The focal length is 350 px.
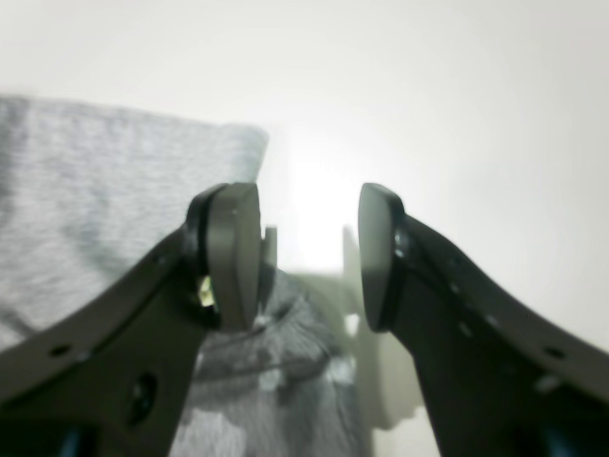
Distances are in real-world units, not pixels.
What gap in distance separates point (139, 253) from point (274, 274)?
6.8 cm

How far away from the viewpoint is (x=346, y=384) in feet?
0.559

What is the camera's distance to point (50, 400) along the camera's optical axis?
0.048 metres

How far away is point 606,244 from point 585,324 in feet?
0.145

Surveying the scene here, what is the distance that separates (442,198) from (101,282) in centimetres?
17.7

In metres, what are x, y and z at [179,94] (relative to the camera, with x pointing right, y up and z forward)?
(-0.065, 0.070, 0.187)

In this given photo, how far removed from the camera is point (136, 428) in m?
0.067

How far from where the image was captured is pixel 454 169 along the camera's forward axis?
0.179 m

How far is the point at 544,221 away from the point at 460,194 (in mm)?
47

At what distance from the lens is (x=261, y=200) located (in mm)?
180

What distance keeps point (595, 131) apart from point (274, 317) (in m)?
0.199

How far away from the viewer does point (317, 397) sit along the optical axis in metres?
0.170

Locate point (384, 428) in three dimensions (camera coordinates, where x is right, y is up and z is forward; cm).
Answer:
(3.9, -9.8, 16.8)

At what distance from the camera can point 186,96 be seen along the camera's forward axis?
0.187 metres

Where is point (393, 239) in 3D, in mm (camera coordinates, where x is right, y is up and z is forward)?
(22, -3, 84)

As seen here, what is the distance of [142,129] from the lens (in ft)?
0.610

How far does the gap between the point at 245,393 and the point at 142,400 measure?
4.46 inches

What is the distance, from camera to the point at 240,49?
18.8 cm
